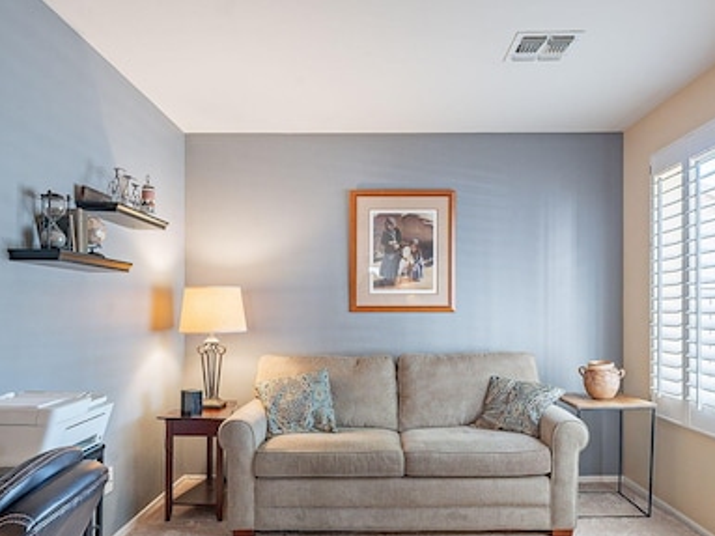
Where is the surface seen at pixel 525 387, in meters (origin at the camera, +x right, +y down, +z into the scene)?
(1.11, 0.79, 3.62)

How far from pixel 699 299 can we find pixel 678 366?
0.49m

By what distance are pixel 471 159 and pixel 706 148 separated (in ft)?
5.26

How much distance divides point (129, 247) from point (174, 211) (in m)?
0.81

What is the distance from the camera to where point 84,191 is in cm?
277

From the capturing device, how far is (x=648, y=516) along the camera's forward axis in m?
3.41

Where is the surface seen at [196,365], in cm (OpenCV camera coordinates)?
(-122, 75, 428)

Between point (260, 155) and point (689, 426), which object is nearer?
point (689, 426)

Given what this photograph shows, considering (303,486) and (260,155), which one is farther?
(260,155)

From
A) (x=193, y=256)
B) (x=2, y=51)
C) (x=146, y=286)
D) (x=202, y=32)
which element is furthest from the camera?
(x=193, y=256)

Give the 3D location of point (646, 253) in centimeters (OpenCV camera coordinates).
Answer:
(201, -10, 387)

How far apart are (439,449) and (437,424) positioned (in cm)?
61

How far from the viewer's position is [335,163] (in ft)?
14.3

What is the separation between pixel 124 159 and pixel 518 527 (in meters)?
3.13

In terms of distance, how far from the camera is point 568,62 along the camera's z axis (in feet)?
10.3

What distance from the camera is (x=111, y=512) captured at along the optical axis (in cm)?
305

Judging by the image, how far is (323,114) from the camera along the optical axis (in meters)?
3.97

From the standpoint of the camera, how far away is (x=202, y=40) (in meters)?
2.92

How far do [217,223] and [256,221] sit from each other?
30cm

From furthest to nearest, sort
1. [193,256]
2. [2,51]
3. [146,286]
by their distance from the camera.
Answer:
[193,256], [146,286], [2,51]

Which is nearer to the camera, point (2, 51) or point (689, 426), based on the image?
point (2, 51)

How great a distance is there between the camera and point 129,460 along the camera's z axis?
3.33 metres

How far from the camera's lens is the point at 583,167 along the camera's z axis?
431cm
